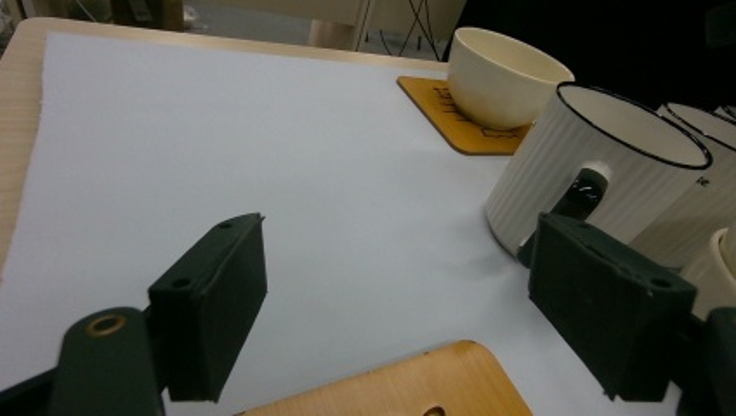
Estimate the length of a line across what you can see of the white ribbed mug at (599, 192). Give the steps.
Actual size ≈ 8.0 cm
Edge pixels: (523, 143), (648, 224)
Apparent size = √((648 - 523)² + (224 - 143)²) = 149 px
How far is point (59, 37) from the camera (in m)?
0.29
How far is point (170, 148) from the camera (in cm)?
23.5
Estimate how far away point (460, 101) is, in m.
0.37
